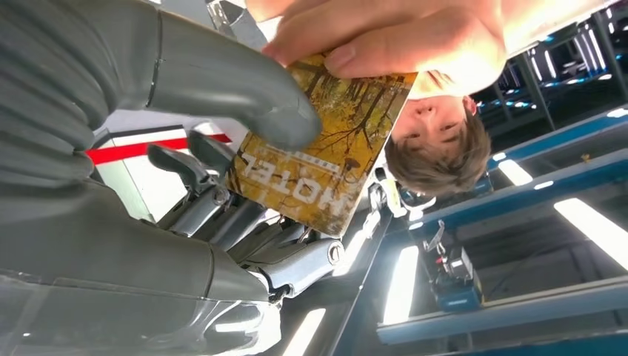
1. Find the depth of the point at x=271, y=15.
20.5 inches
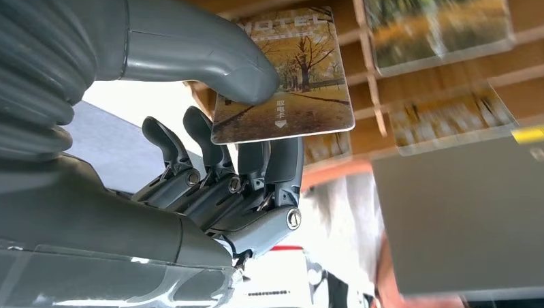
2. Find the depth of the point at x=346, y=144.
6.1 inches
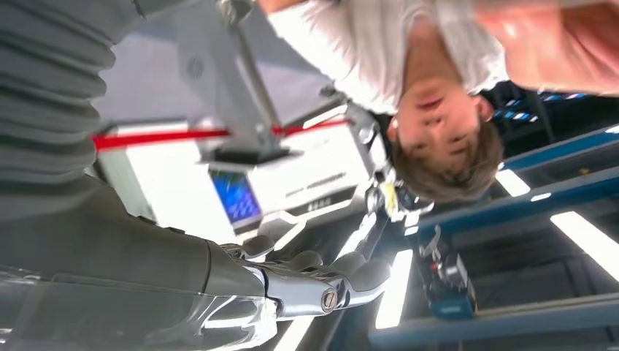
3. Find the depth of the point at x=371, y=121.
67.6 inches
